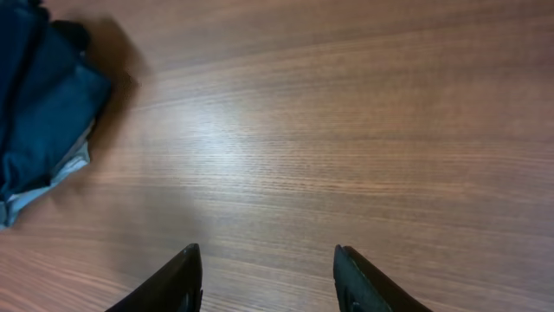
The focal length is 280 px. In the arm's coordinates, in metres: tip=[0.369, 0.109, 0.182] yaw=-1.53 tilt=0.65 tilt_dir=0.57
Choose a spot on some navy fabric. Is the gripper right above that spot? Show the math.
Navy fabric: pixel (54, 90)
Where the gripper would land: (344, 213)
Offset right in the picture ~ -0.348 m
Offset up in the picture ~ 0.143 m
Picture right, in the arm's axes = (cos(yaw), sin(yaw)) = (cos(-1.53), sin(-1.53)) = (0.041, -0.999)
Picture up, in the arm's axes = (-sin(yaw), cos(yaw)) = (0.999, 0.041)
Move = offset right * picture right + offset up * picture up = -0.348 * (0.041, -0.999) + 0.143 * (0.999, 0.041) = (0.129, 0.354) m
New position = tip + move = (0.369, 0.109) + (0.129, 0.354) = (0.498, 0.463) m
Distance to move = sqrt(0.129**2 + 0.354**2) = 0.377 m
Lined up (within 0.02 m)? 0.377 >= 0.02, so no
